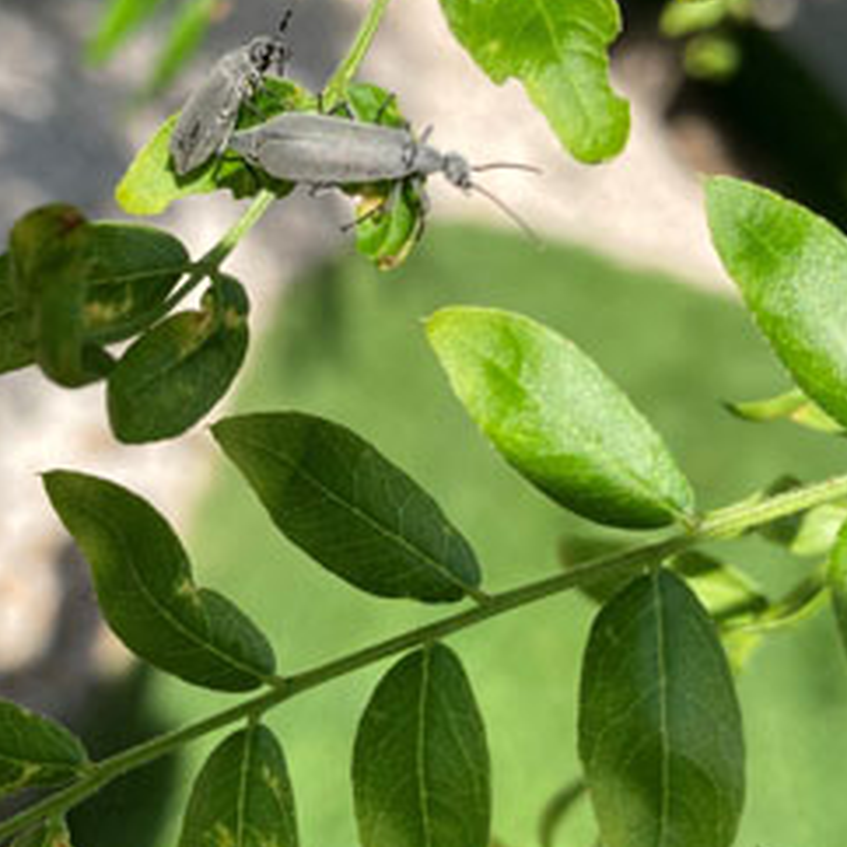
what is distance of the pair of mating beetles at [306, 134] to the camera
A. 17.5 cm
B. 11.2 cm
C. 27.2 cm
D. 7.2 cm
A
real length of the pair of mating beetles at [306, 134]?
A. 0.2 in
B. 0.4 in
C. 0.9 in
C
